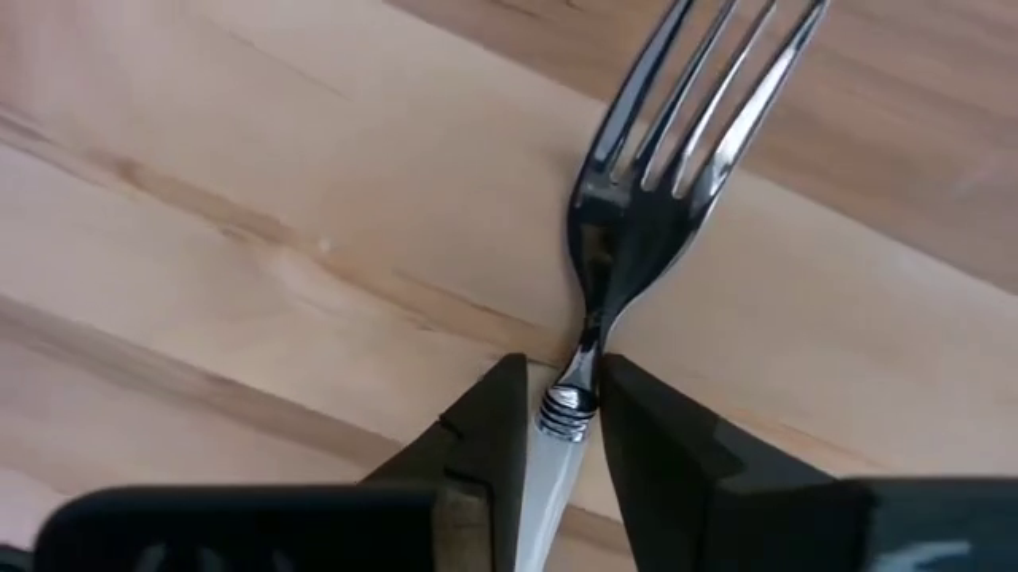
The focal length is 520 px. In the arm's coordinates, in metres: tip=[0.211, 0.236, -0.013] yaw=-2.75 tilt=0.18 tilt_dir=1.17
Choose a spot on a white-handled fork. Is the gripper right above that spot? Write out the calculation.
White-handled fork: at (613, 272)
Where the gripper would land: (569, 373)
Offset right in the image ≈ 0.007 m
Offset up in the image ≈ 0.026 m
Image right, in the arm's axes = (cos(yaw), sin(yaw)) = (cos(-2.75), sin(-2.75)) = (-0.924, -0.382)
Image up, in the arm's axes = (-sin(yaw), cos(yaw)) = (0.382, -0.924)
Move = offset right × image right + offset up × image up = 0.007 × (-0.924, -0.382) + 0.026 × (0.382, -0.924) = (0.003, -0.027) m
Target = tip + move = (0.211, 0.236) + (0.003, -0.027) = (0.214, 0.209) m
Length of the move = √(0.003² + (-0.027)²) = 0.027 m
Lined up (within 0.02 m)? 0.027 ≥ 0.02, so no
